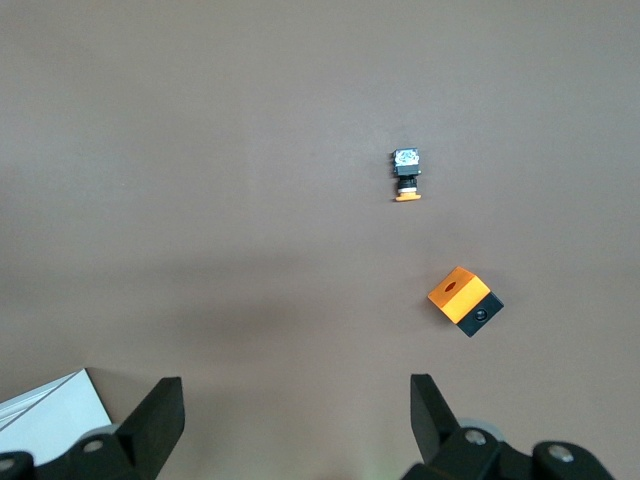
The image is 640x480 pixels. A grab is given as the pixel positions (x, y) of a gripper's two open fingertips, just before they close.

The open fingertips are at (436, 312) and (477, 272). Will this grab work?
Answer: Yes

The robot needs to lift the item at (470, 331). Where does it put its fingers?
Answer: [[438, 316], [486, 281]]

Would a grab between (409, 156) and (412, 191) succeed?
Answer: No

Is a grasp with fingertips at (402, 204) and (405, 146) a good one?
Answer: Yes

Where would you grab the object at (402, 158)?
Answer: [[386, 176], [421, 173]]

